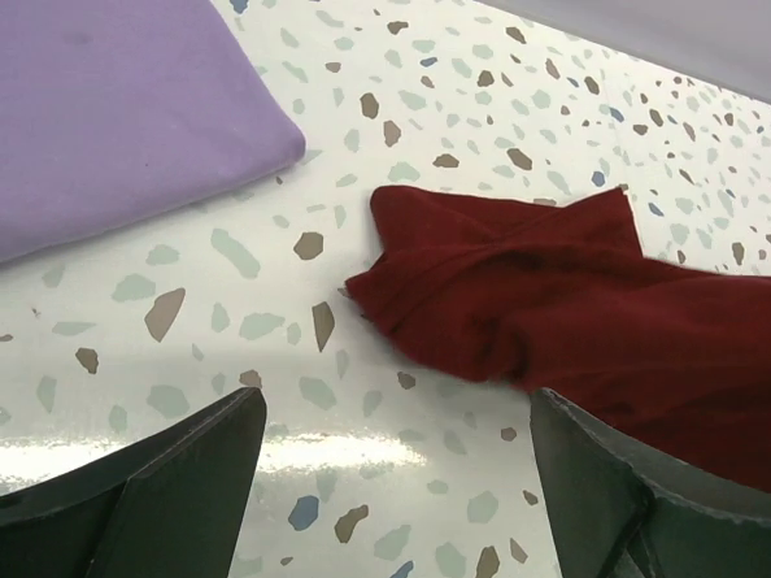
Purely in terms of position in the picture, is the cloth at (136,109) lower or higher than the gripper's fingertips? The cloth at (136,109) is higher in the picture.
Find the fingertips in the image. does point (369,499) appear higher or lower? In the image, point (369,499) appears lower than the fingertips.
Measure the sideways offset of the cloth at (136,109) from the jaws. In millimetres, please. 126 millimetres to the left.
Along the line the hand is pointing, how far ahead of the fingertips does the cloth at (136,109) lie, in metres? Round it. I'd say 0.15 metres.
